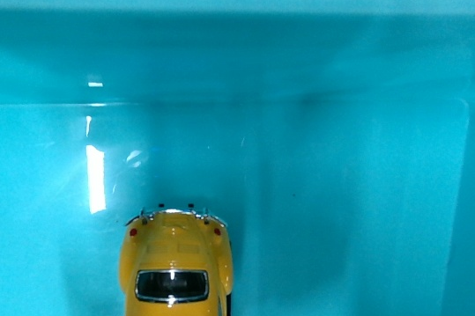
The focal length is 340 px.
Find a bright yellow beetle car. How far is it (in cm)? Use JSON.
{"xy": [174, 260], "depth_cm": 12.0}
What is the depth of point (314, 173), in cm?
17.0
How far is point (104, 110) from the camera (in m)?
0.15
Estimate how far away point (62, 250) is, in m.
0.17
